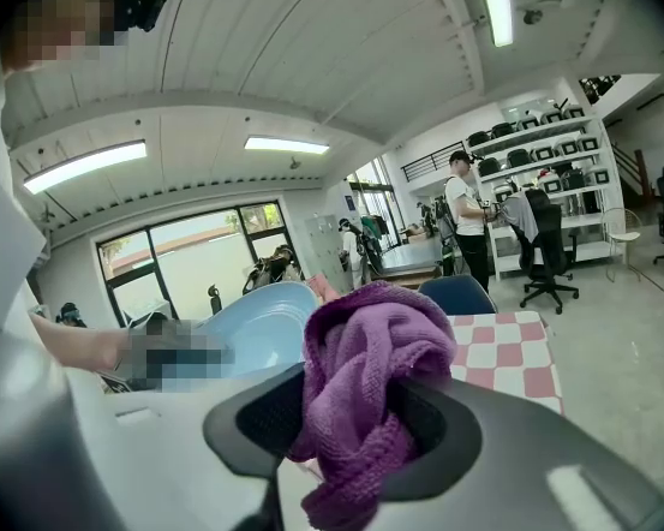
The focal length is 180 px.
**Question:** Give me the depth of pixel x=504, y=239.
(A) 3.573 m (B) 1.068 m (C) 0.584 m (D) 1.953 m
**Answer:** D

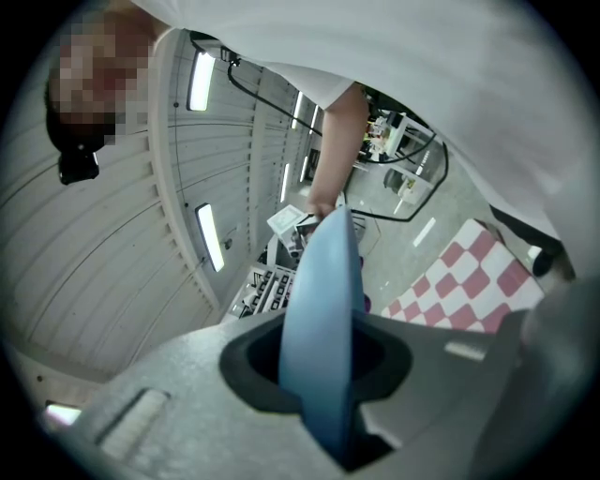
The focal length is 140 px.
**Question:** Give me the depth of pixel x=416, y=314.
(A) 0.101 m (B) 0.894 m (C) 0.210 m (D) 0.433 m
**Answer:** D

